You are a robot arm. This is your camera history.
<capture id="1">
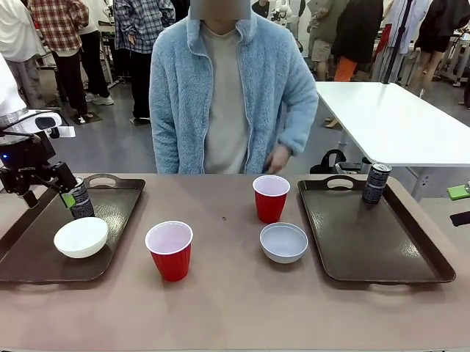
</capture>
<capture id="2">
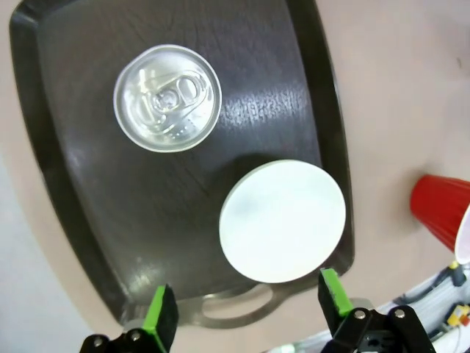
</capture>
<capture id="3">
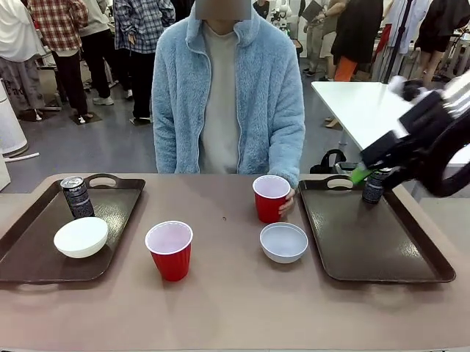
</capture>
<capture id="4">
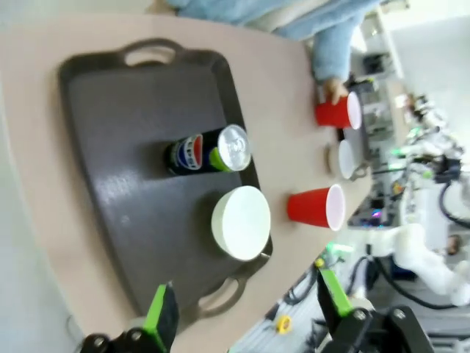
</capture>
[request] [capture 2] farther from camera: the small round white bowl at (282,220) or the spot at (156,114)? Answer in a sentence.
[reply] The small round white bowl at (282,220) is more distant.
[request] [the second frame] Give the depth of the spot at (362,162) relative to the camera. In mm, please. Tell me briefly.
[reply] Close to 276 mm.
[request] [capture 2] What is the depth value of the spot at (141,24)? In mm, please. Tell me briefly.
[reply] 202 mm.
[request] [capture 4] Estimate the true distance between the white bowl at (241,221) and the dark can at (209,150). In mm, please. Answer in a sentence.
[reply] I'd say 144 mm.
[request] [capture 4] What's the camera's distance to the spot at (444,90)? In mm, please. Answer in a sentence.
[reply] It's 3500 mm away.
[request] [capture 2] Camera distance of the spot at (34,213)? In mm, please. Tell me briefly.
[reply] 236 mm.
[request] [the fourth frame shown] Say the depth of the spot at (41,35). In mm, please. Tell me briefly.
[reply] Depth: 230 mm.
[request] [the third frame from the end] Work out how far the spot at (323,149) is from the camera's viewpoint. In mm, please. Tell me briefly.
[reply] 257 mm from the camera.
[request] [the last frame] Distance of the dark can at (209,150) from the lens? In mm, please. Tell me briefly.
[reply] 288 mm, roughly.
